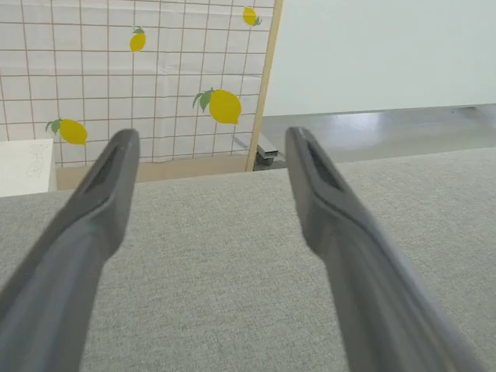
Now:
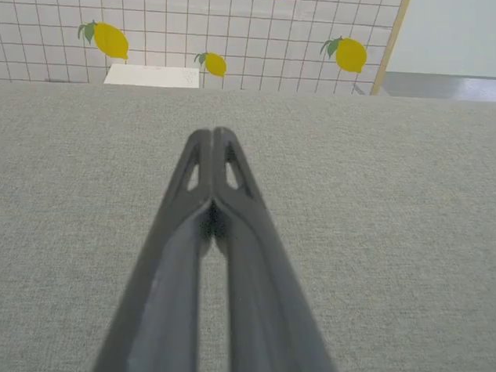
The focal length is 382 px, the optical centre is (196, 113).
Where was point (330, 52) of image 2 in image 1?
[203, 106]
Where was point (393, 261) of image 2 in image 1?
out of view
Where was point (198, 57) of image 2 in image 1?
[50, 125]
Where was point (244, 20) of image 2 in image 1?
[100, 79]
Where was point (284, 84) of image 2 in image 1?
[158, 145]
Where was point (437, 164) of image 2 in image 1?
[329, 296]
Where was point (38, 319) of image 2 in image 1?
out of view
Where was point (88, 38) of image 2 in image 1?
out of view
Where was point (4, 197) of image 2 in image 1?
out of view
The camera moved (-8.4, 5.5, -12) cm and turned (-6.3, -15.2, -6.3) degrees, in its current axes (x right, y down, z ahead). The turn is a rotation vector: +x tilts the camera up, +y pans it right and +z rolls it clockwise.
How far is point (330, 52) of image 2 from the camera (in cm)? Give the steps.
In image 1: (203, 106)
Lens distortion: small
Corrected for the turn = (203, 106) rotated by (6.3, 15.2, 6.3) degrees = (311, 69)
Shift in x = 311 - 330 = -19 px
Pixels from centre = 311 - 196 = 115 px
Depth = (focal length * move right - pixels from centre * move ahead) / shift = (382 * (-8.4) - 115 * (-12)) / (-19) = (-3208.8 - (-1380)) / (-19) = -1828.8 / (-19) = 96.3 cm
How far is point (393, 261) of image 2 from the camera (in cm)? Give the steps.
In image 1: out of view, so can't triangulate
Depth ~ 24.9 cm
